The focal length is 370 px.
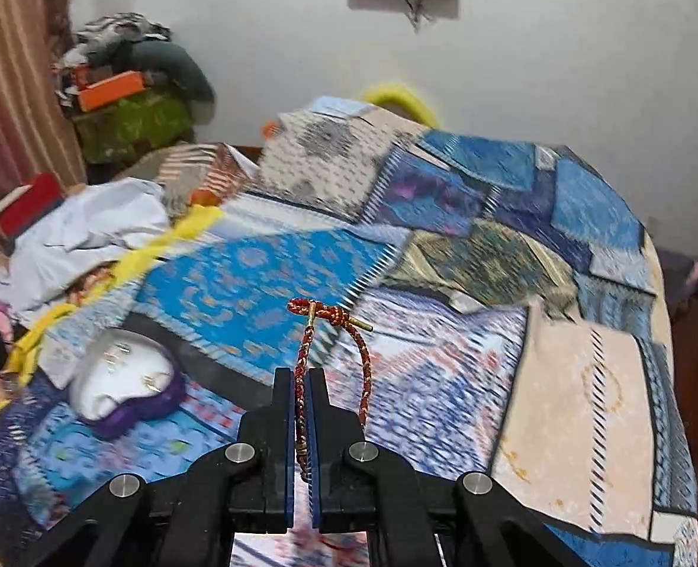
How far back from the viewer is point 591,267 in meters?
0.482

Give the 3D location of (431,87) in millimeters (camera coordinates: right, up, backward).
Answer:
(344, 748, -1244)

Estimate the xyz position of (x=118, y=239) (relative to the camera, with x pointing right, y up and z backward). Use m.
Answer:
(-0.494, 0.098, -0.676)

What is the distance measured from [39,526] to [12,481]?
67 millimetres

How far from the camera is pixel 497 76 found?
3.695 feet

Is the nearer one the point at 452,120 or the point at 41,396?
the point at 41,396

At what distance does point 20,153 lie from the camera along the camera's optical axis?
110.4 centimetres

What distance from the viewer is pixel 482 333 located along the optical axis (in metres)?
0.286

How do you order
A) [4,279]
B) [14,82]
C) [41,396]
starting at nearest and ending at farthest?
[41,396], [4,279], [14,82]

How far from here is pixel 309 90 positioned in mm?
1401

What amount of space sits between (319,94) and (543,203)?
1.136 meters

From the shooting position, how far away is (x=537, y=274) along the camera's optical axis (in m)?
0.434

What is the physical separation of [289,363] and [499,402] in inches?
6.95

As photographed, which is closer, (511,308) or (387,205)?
(511,308)

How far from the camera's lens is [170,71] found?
126.7 cm

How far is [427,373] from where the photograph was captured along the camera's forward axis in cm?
26.3

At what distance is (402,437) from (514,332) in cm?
13.8

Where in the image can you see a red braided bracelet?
(363, 367)

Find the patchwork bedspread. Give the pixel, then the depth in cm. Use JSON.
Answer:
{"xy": [582, 390], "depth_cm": 27.2}
